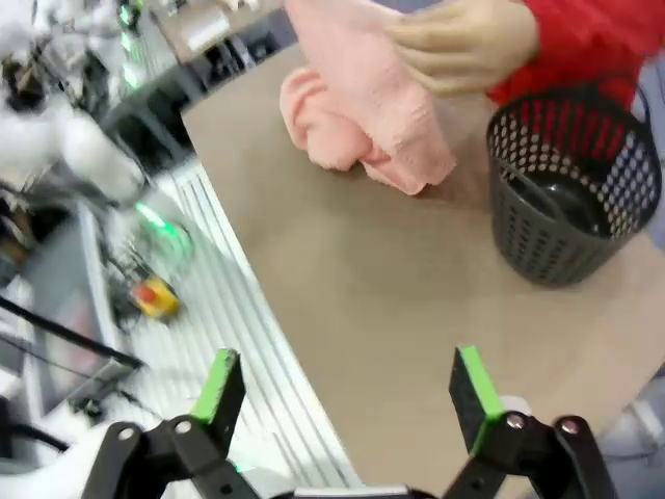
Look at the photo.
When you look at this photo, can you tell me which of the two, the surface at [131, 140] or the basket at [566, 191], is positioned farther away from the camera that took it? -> the surface at [131, 140]
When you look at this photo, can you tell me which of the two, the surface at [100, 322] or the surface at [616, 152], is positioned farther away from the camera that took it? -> the surface at [100, 322]
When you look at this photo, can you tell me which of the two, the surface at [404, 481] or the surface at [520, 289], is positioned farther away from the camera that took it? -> the surface at [520, 289]
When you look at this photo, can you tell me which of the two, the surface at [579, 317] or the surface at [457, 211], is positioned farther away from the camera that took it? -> the surface at [457, 211]
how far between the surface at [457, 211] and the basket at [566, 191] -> approx. 0.200 m
